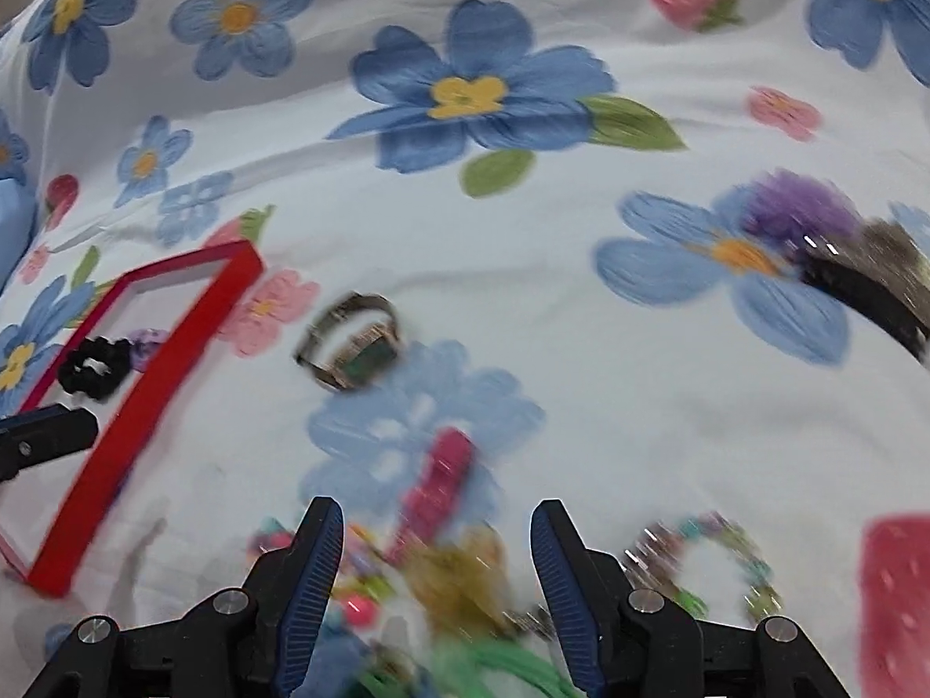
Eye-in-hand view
Across the image, toward the black scrunchie, which way does the watch need to go? Left or right? Answer: left
Is the watch too wide to grasp if the fingers open to 0.03m? Answer: yes
